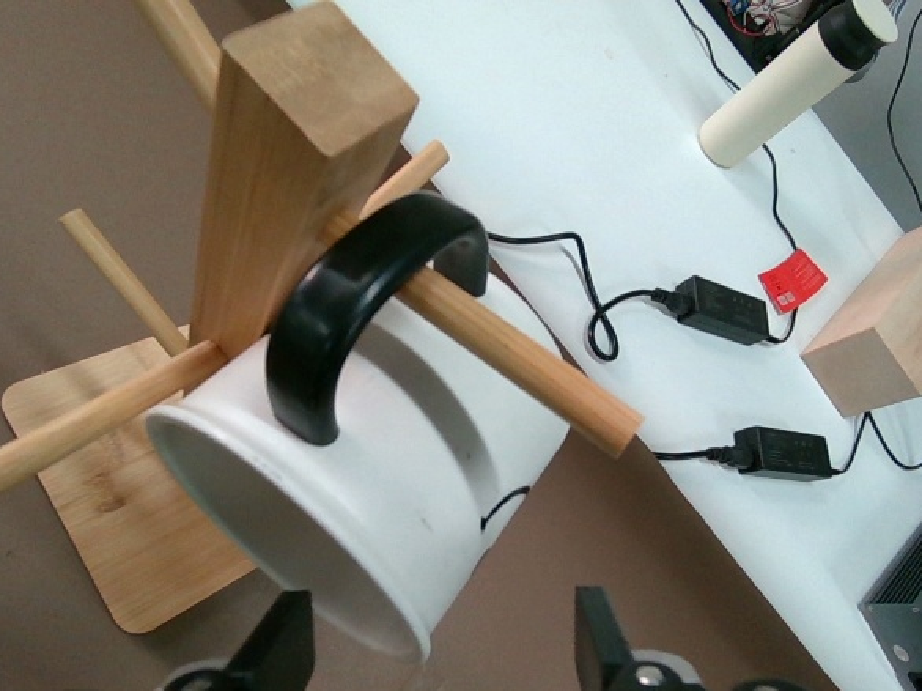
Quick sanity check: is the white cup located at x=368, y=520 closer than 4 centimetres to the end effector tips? no
